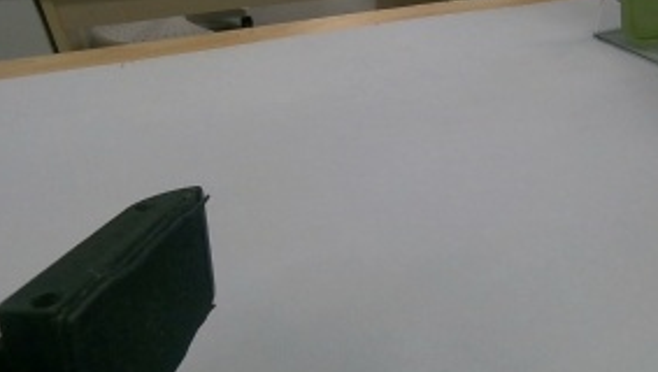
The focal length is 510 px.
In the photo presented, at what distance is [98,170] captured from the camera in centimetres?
27.7

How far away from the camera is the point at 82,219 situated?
9.65 inches

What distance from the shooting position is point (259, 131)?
0.304 m

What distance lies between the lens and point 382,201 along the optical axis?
0.805 feet

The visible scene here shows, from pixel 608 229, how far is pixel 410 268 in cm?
9.6

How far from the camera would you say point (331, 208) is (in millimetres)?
243

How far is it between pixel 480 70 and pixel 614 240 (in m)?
0.188

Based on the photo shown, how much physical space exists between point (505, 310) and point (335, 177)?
11.2 cm

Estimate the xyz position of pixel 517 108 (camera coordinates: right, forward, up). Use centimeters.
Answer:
(12.3, 31.5, 5.1)

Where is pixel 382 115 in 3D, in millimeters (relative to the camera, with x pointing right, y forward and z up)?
(34, 314, 44)

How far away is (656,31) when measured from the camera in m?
0.361

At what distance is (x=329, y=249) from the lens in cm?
22.0

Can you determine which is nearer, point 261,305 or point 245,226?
point 261,305

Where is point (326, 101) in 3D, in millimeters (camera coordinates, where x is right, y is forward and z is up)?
(-1, 332, 56)

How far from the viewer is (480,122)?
30.2 centimetres

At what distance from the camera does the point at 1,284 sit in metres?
0.215

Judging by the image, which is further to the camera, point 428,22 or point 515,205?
point 428,22

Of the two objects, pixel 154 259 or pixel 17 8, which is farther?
pixel 17 8

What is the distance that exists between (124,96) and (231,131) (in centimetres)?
9.0

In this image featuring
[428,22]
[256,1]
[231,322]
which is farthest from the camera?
[256,1]

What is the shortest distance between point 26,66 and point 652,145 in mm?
468

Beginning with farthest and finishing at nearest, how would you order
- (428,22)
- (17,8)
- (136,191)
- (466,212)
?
(17,8), (428,22), (136,191), (466,212)
